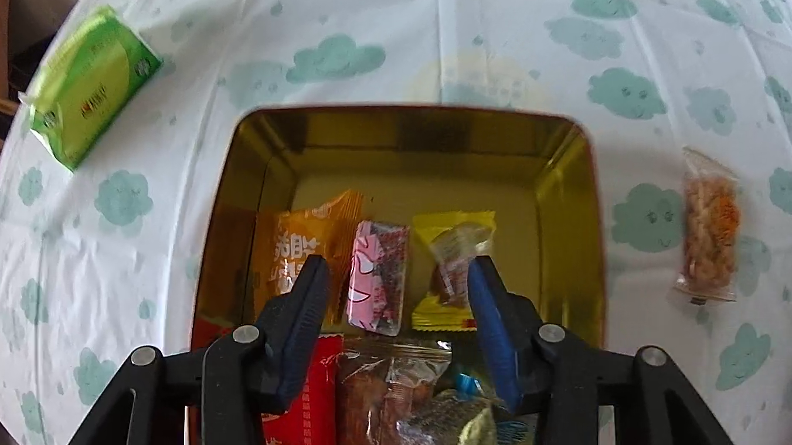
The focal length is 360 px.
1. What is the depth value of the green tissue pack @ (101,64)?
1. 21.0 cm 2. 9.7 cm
1
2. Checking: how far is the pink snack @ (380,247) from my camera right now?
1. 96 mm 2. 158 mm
2
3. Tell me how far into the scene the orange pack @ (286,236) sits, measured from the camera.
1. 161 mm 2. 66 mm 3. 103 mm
1
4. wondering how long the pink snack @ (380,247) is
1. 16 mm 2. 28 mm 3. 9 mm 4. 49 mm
4
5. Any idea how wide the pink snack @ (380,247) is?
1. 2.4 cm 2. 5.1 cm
1
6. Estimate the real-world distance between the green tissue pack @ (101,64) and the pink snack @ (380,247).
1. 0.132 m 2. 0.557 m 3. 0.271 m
3
